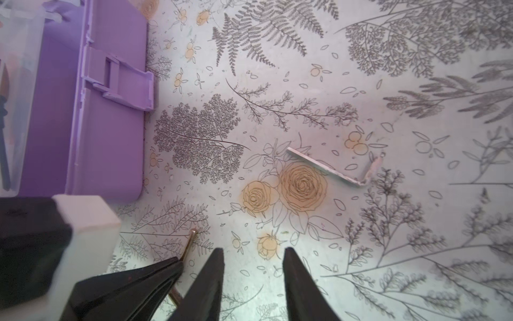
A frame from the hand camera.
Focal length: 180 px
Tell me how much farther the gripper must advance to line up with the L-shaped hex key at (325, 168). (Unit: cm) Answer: 5.9
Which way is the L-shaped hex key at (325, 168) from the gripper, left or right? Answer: right
